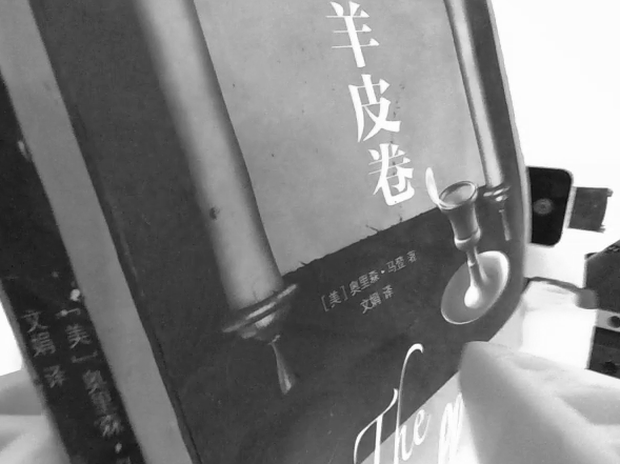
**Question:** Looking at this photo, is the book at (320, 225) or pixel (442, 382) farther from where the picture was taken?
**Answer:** Pixel (442, 382).

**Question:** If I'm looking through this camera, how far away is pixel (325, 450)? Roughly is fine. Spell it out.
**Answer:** Eighty millimetres.

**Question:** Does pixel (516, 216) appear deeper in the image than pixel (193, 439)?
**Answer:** Yes.

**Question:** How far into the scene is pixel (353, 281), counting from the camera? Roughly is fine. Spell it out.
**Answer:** Eighty-six millimetres.

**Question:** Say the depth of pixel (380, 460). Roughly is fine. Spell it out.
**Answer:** Ninety millimetres.

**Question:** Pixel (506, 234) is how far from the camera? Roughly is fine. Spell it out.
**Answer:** One hundred twenty-two millimetres.

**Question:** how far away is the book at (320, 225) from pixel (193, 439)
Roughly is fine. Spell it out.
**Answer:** Forty-three millimetres.

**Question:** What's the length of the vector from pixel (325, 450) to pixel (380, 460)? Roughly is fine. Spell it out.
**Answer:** Seventeen millimetres.

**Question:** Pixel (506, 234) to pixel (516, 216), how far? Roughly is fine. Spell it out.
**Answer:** Eight millimetres.

